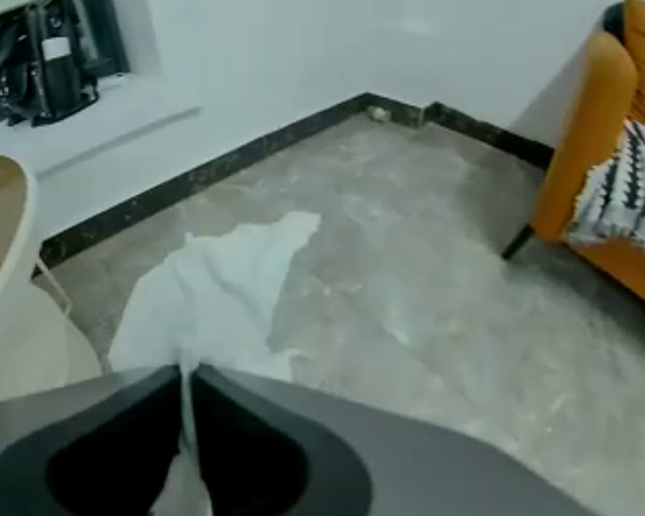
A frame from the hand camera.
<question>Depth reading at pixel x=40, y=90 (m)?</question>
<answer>~0.425 metres</answer>
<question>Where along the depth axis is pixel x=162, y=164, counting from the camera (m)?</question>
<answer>~0.784 metres</answer>
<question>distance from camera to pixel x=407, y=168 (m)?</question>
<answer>~1.131 metres</answer>
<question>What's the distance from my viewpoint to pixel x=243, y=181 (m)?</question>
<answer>~1.013 metres</answer>
